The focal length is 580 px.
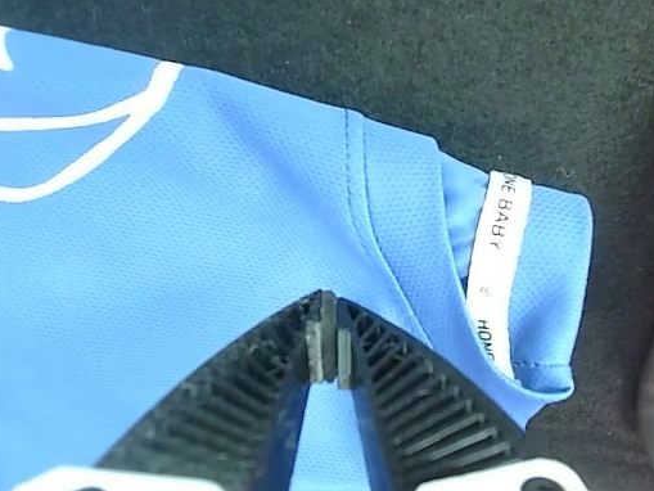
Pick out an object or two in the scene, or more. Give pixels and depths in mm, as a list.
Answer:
- white neck label (501, 239): 143 mm

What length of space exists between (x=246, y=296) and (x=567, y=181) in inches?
3.84

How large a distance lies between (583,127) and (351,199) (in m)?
0.073

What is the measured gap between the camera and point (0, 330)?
17.5 centimetres

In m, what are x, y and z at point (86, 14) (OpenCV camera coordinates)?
(-0.065, -0.063, 0.160)

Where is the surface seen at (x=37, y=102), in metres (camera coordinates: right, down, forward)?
(-0.075, -0.037, 0.153)

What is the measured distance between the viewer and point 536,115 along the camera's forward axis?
0.529ft

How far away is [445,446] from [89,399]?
127mm

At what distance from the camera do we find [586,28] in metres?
0.154

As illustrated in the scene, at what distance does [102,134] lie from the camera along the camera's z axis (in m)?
0.154

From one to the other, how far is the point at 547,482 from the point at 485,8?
12.2cm

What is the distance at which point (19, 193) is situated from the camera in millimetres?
161

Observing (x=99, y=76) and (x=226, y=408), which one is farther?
(x=99, y=76)

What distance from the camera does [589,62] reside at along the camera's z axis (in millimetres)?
156

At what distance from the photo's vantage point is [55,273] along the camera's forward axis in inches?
6.58

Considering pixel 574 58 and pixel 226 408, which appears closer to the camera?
pixel 226 408

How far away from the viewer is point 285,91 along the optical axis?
16.3 cm

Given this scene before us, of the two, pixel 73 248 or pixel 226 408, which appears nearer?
pixel 226 408
